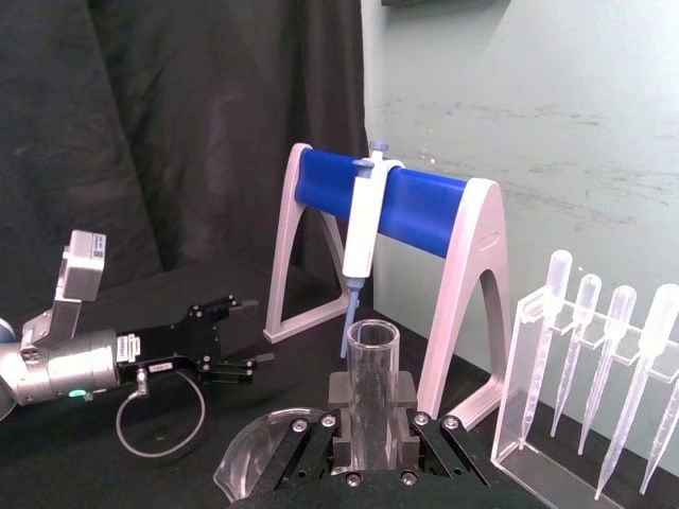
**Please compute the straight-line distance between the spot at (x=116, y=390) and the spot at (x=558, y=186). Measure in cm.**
~72.1 centimeters

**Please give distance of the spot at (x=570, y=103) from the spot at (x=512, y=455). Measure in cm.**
~51.5 centimeters

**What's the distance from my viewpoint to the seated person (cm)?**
I don't see the seated person anywhere in the frame.

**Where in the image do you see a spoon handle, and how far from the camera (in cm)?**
I can't see the spoon handle here.

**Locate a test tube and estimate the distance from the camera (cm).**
(x=371, y=362), 13.6 centimeters

